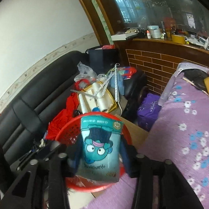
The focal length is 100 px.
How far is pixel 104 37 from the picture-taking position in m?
1.06

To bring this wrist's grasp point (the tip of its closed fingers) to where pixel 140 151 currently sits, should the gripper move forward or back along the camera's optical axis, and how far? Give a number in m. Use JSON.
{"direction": "forward", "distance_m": 0.073}

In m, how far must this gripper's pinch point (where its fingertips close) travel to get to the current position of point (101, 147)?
0.03

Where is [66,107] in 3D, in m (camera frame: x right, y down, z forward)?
(-0.374, 0.025, 0.931)

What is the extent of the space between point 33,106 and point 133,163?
1.03 m

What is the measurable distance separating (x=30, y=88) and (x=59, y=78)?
33.4cm

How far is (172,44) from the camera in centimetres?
48.5

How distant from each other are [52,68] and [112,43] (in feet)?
2.62

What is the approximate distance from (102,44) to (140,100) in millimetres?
835

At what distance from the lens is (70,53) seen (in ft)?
3.21

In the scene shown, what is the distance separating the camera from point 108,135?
0.330 feet

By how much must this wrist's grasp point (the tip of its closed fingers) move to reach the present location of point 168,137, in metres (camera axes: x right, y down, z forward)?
(0.161, 0.031, 0.065)

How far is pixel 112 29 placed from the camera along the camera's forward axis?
819 millimetres

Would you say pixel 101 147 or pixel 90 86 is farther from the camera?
pixel 90 86

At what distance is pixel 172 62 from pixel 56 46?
1242mm

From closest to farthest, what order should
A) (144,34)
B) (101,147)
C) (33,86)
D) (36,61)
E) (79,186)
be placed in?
1. (101,147)
2. (79,186)
3. (144,34)
4. (33,86)
5. (36,61)

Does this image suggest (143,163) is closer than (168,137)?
Yes

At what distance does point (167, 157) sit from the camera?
16.1cm

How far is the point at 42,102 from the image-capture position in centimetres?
85.4

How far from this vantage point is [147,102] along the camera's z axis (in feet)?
2.92

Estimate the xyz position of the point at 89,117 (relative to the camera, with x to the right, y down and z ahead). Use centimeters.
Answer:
(-1.7, 1.5, 11.1)

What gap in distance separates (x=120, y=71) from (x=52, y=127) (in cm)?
84.7

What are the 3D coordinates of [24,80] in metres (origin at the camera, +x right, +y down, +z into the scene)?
(-0.925, -0.300, 0.836)

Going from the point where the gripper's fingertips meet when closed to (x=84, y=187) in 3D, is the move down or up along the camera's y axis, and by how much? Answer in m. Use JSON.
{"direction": "down", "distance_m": 0.120}

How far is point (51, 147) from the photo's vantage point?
17.3 cm

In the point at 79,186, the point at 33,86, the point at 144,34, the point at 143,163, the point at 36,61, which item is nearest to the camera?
the point at 143,163
